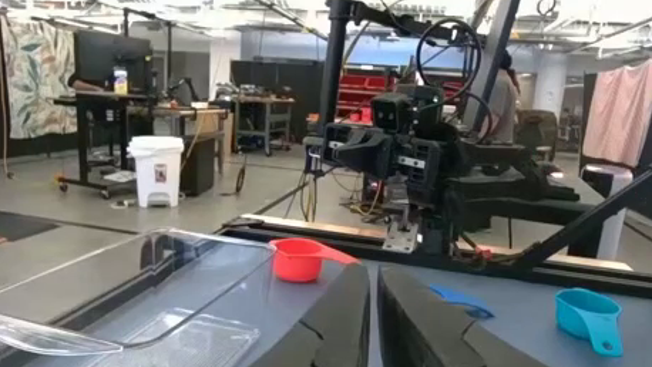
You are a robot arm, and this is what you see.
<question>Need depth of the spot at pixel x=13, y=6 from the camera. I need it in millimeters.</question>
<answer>5636 millimeters.</answer>
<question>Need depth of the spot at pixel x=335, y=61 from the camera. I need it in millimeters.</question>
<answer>1312 millimeters.</answer>
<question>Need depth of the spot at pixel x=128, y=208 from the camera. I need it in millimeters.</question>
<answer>4292 millimeters.</answer>
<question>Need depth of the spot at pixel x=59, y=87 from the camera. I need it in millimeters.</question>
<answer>5998 millimeters.</answer>
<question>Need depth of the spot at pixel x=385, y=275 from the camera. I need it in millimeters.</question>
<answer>99 millimeters.</answer>
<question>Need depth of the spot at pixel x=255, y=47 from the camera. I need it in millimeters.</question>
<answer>5812 millimeters.</answer>
